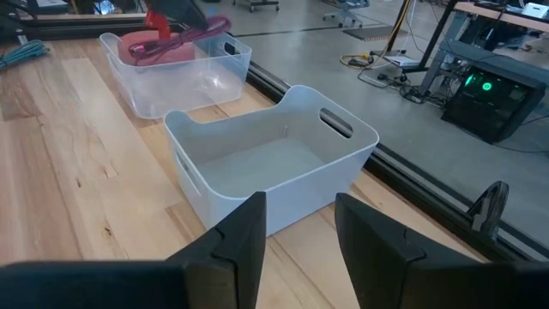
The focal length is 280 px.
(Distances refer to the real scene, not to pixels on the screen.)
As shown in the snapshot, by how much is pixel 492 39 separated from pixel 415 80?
0.833 meters

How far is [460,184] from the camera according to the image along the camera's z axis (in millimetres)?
1874

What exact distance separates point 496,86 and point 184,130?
9.454 feet

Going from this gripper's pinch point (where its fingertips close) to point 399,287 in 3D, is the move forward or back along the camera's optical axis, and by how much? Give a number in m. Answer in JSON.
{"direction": "back", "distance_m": 0.048}

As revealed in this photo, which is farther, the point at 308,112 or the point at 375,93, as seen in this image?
the point at 375,93

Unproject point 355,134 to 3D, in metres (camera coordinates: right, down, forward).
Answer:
(0.094, -0.025, 0.324)

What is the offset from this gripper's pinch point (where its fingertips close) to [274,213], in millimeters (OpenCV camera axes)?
(-10, 33, 137)

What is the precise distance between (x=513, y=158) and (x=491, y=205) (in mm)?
2571

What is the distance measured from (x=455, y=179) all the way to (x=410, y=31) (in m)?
2.735

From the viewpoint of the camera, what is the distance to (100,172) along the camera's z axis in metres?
0.307

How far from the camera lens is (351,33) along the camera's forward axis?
4.588 metres

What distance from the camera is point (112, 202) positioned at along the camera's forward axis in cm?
27.8

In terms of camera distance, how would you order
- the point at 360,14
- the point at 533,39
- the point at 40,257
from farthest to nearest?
the point at 360,14, the point at 533,39, the point at 40,257

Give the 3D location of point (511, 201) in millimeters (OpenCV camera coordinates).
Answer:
(1553, 299, 1799)

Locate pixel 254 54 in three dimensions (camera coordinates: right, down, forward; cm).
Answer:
(-24.5, -120.8, 330.7)

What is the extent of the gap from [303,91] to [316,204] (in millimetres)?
155

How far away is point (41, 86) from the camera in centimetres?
42.8

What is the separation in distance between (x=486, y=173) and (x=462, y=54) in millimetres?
1171

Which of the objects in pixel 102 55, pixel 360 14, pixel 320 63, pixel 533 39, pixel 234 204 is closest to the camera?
pixel 234 204

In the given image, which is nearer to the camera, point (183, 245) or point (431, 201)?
point (183, 245)

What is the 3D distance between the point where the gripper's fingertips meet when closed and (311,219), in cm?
19.7

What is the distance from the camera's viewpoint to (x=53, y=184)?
285 mm

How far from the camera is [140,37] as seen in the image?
22.08 inches

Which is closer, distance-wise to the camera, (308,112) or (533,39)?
(308,112)

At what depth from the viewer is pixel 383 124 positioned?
2.401 m

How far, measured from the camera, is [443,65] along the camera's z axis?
2.877 metres

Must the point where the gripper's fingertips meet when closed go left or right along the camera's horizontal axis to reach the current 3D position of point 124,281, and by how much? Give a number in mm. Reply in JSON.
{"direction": "left", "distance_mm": 30}
